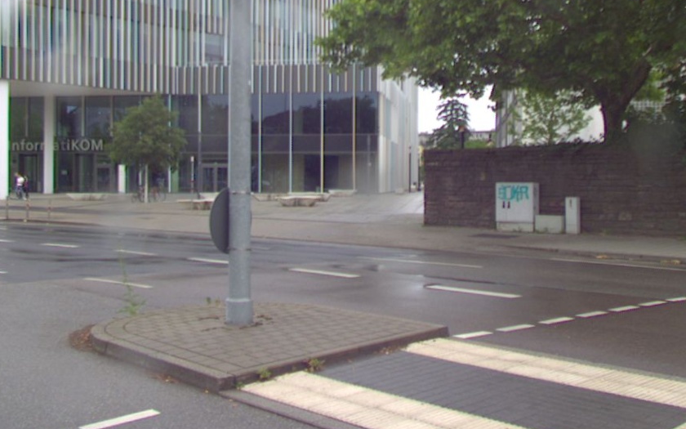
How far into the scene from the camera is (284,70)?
63.7m

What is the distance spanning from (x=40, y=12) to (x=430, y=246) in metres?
45.5

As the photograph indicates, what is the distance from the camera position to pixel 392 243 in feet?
69.7

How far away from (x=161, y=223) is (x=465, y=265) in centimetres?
1801

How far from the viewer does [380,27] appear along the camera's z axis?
20.5 metres

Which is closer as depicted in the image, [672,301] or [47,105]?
[672,301]

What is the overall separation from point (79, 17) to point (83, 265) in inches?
1935

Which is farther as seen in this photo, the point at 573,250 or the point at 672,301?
the point at 573,250

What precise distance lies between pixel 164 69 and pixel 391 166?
71.4 ft

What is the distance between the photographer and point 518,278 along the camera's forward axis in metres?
12.8

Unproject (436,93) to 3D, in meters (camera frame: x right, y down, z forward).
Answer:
(3.52, -4.42, 30.53)

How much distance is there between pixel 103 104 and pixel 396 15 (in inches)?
2117

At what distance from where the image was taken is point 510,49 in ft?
63.0

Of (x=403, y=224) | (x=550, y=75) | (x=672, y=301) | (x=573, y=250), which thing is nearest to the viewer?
(x=672, y=301)

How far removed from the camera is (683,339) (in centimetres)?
2025

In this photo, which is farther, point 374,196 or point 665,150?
point 374,196

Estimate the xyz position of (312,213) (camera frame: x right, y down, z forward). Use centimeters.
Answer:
(-131, -5, 3497)

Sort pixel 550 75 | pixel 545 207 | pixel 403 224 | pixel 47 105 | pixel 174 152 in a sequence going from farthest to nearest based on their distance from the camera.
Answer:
pixel 47 105, pixel 174 152, pixel 403 224, pixel 550 75, pixel 545 207

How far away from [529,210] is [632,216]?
2694mm

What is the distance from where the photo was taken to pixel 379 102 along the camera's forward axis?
6346cm

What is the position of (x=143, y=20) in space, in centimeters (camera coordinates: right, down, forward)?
(-1570, -1481, 6295)

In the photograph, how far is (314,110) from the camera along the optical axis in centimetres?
6350

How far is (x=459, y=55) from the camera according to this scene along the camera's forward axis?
1793cm
